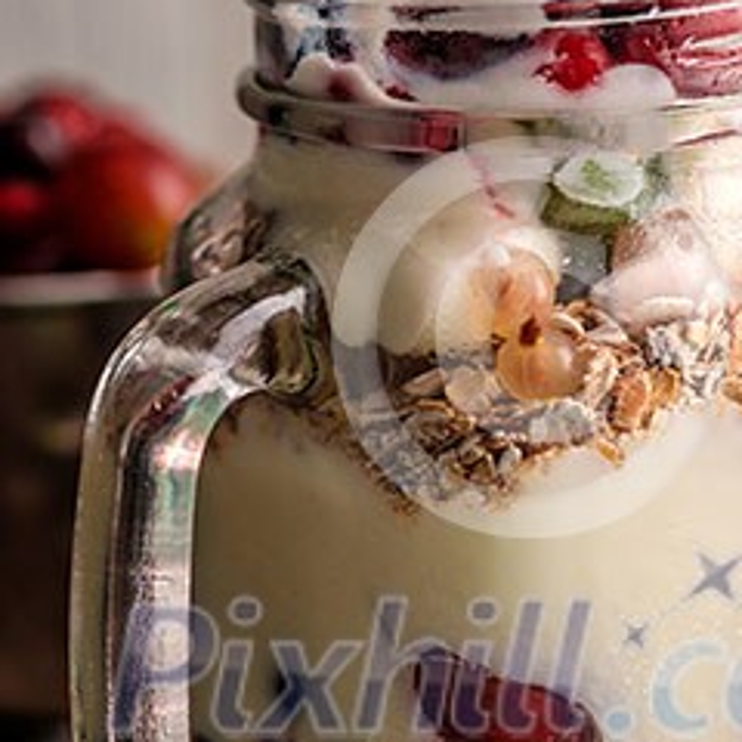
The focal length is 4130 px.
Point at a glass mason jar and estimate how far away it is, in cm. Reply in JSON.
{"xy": [520, 496], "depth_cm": 42.4}
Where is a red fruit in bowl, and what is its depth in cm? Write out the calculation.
Pixel: (122, 202)
Edges: (72, 264), (165, 146)
Span in the image = √((165 − 72)² + (264 − 146)²) = 150 px
Real span ≈ 2.0 cm
Depth = focal length × real span / span in the image = 4130 × 2.0 / 150 = 55.1 cm
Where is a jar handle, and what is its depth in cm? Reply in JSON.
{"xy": [159, 601], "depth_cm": 43.1}
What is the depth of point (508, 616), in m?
0.428
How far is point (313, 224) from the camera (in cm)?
43.4
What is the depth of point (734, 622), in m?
0.439
